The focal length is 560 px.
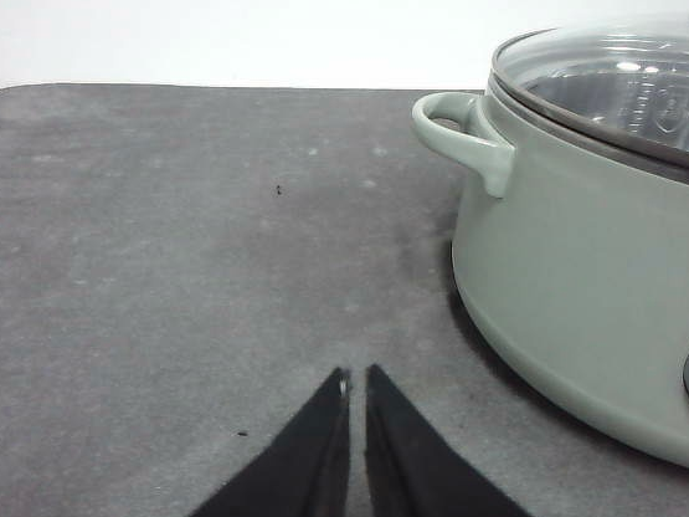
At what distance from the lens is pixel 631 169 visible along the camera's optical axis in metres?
0.190

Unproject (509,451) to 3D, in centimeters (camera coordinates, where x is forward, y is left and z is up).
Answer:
(25.4, -7.4, -8.7)

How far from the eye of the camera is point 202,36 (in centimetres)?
67.8

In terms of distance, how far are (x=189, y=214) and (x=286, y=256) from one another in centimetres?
9.6

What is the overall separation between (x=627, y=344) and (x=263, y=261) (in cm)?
23.6

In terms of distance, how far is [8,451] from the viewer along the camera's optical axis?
253 millimetres

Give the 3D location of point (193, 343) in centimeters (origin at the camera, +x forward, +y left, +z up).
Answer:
(31.2, 8.2, -4.6)

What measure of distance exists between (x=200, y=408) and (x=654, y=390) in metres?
0.198

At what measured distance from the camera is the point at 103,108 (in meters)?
0.635

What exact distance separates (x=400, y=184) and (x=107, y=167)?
0.842 ft

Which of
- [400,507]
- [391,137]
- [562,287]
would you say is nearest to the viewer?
[400,507]

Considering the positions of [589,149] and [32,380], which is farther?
[32,380]

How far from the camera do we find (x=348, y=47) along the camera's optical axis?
0.695 meters

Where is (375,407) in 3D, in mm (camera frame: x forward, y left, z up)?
(106, -6, -28)

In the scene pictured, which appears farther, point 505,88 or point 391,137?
point 391,137

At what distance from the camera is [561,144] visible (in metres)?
0.211

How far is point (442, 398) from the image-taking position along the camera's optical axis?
28.1cm

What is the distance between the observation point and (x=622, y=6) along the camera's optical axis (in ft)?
2.249

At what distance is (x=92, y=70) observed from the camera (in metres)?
0.693

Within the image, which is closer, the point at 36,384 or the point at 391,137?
the point at 36,384

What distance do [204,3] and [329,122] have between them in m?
0.212

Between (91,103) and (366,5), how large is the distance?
0.338m

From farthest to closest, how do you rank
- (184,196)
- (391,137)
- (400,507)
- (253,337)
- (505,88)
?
1. (391,137)
2. (184,196)
3. (253,337)
4. (505,88)
5. (400,507)
